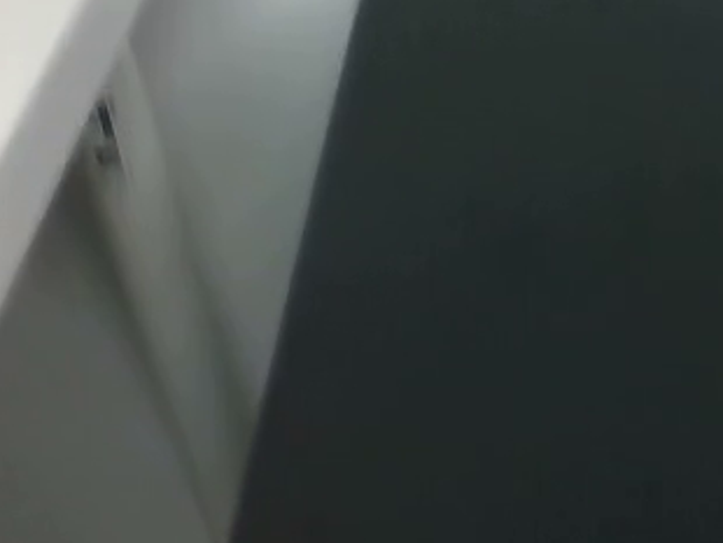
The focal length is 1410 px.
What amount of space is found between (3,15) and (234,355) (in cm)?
35.4

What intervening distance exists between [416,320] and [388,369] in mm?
23

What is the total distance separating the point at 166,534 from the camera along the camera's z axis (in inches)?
36.07

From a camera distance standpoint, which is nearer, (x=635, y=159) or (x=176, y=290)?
(x=635, y=159)

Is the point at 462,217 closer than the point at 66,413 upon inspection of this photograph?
Yes

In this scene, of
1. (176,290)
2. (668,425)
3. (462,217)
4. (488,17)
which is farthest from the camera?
(176,290)

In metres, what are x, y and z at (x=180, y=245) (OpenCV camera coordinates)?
(-0.093, -0.014, 0.756)

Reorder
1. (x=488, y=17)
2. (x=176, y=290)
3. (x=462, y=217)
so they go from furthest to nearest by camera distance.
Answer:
1. (x=176, y=290)
2. (x=488, y=17)
3. (x=462, y=217)

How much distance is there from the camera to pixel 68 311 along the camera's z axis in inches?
31.26

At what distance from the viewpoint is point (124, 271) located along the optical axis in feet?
2.420

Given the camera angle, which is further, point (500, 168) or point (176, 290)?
point (176, 290)

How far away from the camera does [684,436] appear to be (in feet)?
1.356

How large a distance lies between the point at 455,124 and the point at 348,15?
165 millimetres

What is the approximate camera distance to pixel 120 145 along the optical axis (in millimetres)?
678

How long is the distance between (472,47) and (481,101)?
4.1 cm

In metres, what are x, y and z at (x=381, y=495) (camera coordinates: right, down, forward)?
(0.006, 0.064, 0.414)

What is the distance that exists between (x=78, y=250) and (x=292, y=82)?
146mm

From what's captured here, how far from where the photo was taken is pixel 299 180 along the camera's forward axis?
0.758 m

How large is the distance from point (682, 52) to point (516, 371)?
191mm

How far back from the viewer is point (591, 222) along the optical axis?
1.611 feet

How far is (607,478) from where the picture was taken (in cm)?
40.6

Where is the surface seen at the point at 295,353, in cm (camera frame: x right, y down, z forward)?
(-2.1, 2.6, 46.3)

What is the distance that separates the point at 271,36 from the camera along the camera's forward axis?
70.1 cm
